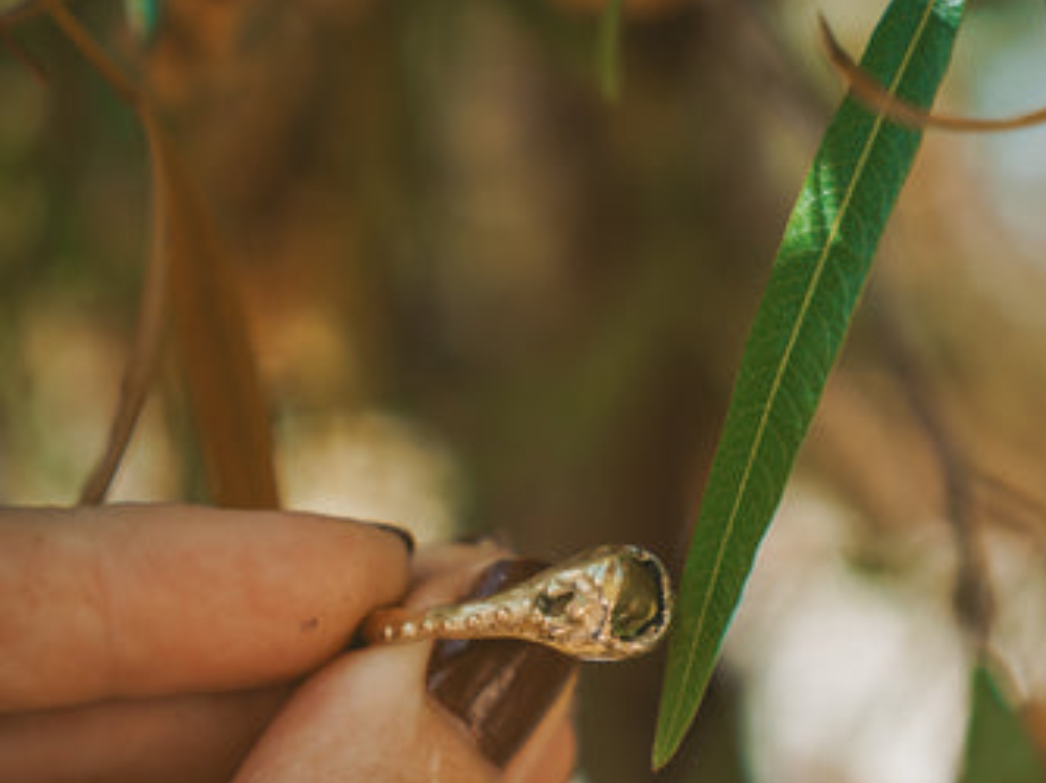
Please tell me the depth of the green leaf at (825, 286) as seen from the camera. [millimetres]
129 mm.

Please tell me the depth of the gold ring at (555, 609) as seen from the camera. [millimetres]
143 mm.

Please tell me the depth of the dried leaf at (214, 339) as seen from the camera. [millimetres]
171 mm.

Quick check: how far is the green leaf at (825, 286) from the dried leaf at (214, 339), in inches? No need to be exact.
3 in.

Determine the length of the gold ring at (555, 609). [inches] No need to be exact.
1 in.

